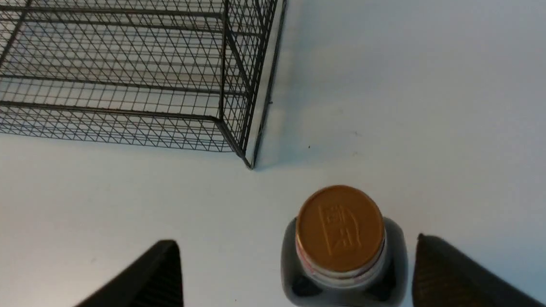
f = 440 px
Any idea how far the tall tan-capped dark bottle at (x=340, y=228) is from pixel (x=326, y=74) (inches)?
13.5 inches
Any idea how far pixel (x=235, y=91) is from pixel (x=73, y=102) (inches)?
8.9 inches
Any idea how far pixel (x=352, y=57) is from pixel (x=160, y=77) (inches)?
9.2 inches
